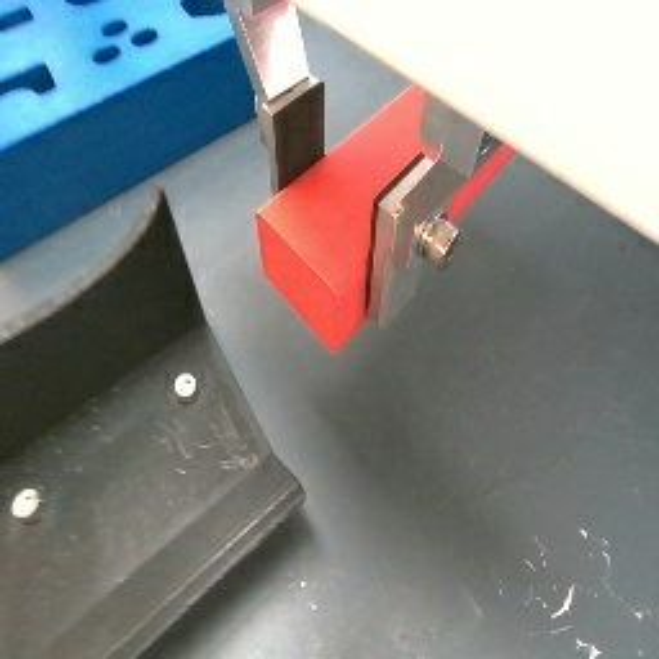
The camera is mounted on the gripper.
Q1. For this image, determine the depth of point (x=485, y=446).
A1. Its depth is about 191 mm.

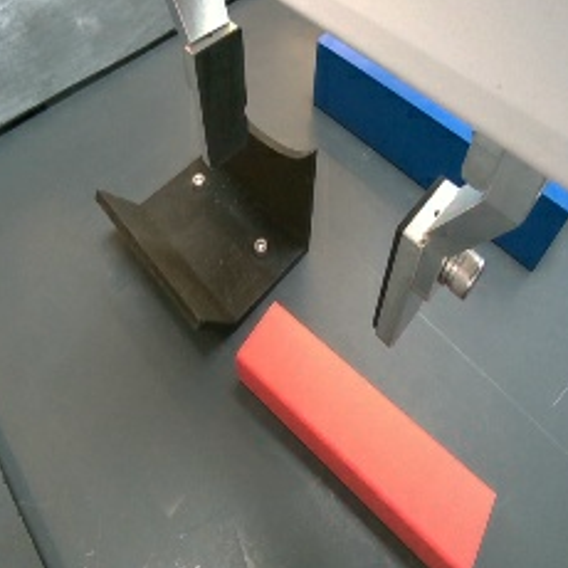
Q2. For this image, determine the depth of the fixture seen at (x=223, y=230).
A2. Its depth is about 303 mm.

